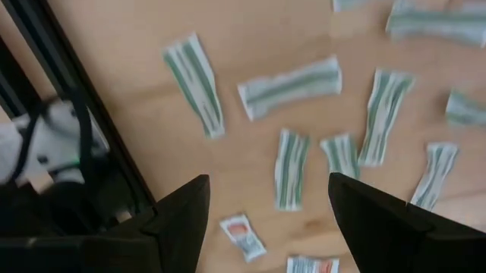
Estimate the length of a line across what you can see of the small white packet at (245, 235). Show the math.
True span ≈ 2.8 cm
Edges: (233, 243), (253, 231)
Span in the image = √((253 - 233)² + (243 - 231)²) = 23 px
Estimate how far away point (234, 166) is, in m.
0.25
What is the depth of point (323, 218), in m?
0.27
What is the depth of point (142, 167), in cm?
25.2
